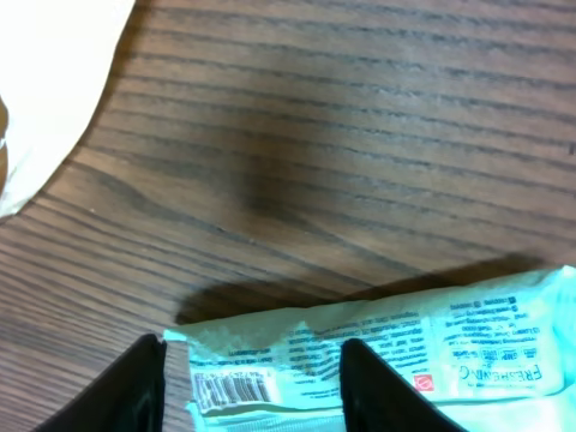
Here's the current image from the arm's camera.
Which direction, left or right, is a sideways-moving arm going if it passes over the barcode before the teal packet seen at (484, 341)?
Right
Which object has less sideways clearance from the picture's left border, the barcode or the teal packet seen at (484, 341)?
The barcode
